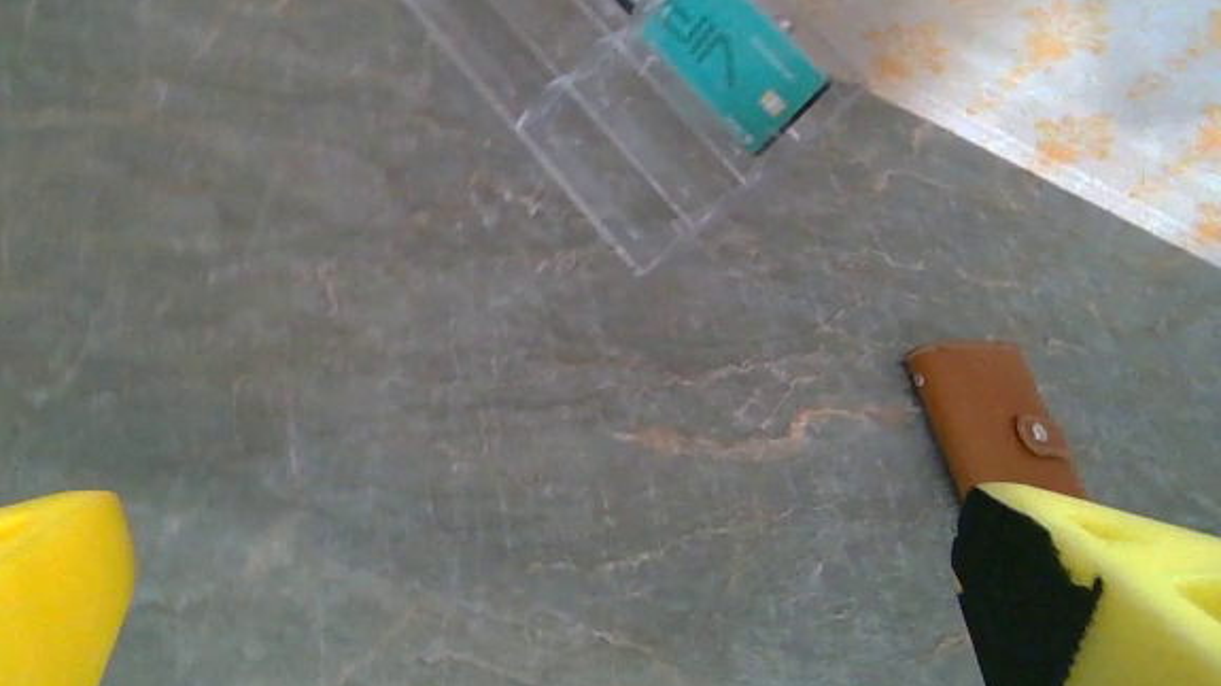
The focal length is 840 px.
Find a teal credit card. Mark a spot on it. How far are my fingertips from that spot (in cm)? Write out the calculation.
Where the fingertips would meet: at (541, 530), depth ≈ 9.4 cm
Teal credit card: at (708, 28), depth ≈ 40.8 cm
Forward = object depth − fingertip depth = 40.8 − 9.4 = 31.4 cm
Right of the fingertips ≈ 8.5 cm
Down from the fingertips ≈ -12.9 cm
Straight-line distance = √(forward² + right² + down²) = √(31.4² + 8.5² + (-12.9)²) = 35.0 cm
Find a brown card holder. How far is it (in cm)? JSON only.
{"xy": [996, 432], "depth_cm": 41.1}
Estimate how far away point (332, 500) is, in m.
0.30
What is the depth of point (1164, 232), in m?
0.62
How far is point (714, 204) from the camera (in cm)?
45.2
